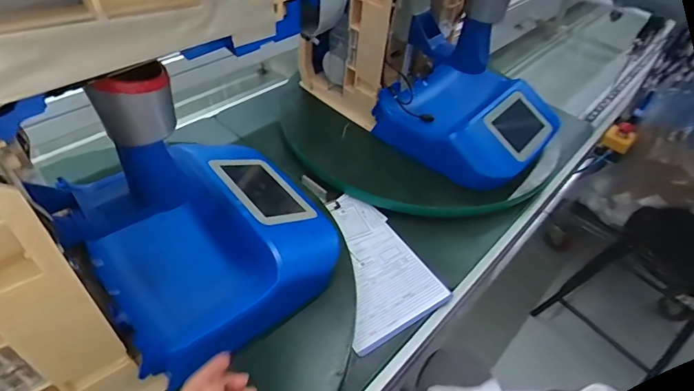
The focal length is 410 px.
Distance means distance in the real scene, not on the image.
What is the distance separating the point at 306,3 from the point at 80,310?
36.1 centimetres

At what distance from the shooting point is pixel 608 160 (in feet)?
4.09

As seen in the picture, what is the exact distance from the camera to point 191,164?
0.70m

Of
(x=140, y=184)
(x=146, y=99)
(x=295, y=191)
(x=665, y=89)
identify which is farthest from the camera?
(x=665, y=89)

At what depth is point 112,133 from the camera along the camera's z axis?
482 mm

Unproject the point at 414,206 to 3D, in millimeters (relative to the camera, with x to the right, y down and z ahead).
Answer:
(139, 23, 857)

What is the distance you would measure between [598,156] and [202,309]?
3.898 feet

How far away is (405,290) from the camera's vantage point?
2.465 ft

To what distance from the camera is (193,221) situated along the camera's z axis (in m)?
0.69

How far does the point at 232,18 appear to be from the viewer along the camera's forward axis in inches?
13.00

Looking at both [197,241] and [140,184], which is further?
[197,241]

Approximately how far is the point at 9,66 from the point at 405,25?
31.52 inches

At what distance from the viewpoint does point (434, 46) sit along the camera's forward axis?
89.0cm

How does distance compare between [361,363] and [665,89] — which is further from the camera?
[665,89]

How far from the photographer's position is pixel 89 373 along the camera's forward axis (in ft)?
1.53

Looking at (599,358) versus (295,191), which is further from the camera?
(599,358)

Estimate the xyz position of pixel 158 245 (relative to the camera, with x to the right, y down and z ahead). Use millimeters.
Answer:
(-315, 83, 693)

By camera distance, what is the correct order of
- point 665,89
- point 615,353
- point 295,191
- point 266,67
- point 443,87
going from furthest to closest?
point 266,67, point 615,353, point 665,89, point 443,87, point 295,191

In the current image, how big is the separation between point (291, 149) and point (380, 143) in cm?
20.9

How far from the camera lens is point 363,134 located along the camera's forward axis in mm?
975

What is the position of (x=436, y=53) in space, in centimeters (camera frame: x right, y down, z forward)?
(19.5, -30.8, 89.8)

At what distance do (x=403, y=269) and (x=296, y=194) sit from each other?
246mm

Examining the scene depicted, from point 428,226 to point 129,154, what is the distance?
57.6cm
